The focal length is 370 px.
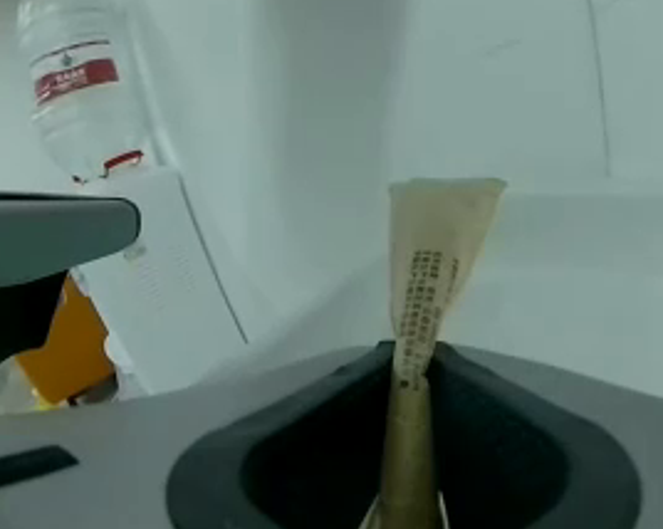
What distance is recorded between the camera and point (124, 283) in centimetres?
89.0

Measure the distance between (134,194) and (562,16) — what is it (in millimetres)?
908

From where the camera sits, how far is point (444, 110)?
0.259 metres

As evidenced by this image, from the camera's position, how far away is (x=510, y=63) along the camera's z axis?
0.199m

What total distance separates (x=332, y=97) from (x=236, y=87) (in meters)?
0.217

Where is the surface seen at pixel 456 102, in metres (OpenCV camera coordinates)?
(0.091, -0.119, 0.247)

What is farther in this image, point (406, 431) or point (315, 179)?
point (315, 179)

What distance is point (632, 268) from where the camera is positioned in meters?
0.203

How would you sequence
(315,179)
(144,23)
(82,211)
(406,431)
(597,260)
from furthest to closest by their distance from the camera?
(144,23)
(315,179)
(597,260)
(82,211)
(406,431)

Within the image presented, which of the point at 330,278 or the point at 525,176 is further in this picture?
the point at 330,278

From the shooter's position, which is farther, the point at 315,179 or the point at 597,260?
the point at 315,179

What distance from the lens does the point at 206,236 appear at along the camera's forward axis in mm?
942

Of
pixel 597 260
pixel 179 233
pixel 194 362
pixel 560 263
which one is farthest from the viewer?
pixel 194 362

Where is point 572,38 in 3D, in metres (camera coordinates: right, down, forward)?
(0.141, -0.128, 0.161)

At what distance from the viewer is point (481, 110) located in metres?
0.235

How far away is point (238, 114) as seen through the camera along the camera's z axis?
521 mm

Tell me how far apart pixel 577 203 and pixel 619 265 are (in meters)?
0.053

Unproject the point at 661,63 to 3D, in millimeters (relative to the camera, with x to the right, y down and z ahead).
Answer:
(178, -100, 131)

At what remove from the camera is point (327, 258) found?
51.0cm

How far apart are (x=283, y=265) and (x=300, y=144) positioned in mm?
255

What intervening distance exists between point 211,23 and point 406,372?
1.852 feet

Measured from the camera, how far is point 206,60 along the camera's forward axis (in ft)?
1.752
